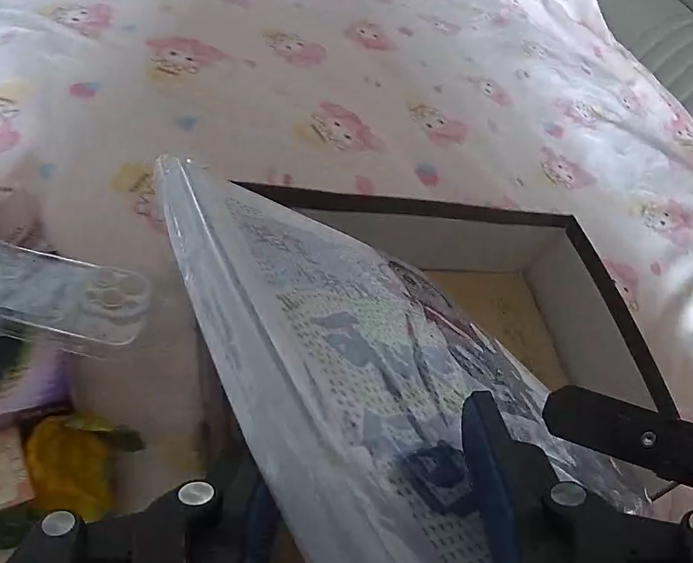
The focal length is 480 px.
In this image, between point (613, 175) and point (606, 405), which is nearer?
point (606, 405)

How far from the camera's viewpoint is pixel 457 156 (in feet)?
1.795

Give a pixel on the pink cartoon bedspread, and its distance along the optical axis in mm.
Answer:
(225,34), 518 mm

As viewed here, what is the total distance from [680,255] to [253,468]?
0.609 metres

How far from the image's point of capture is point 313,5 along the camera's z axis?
0.667 m

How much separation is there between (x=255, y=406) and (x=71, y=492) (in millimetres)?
186

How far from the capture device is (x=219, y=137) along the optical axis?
419mm

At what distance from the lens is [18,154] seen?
321 mm

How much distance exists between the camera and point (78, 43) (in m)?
0.417

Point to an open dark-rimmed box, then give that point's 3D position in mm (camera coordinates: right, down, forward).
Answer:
(605, 274), at (207, -6, 342)

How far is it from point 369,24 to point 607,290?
58.1 cm

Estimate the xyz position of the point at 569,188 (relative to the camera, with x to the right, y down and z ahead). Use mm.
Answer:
(297, -125, 580)

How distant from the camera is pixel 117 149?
365 millimetres

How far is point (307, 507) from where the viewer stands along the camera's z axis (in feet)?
0.292

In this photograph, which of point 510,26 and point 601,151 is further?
point 510,26

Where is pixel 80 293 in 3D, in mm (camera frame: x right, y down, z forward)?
(-176, 7, 280)

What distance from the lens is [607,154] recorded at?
24.58 inches

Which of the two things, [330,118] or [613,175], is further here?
[613,175]

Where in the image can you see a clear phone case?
(47,305)

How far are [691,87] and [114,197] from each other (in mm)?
1073
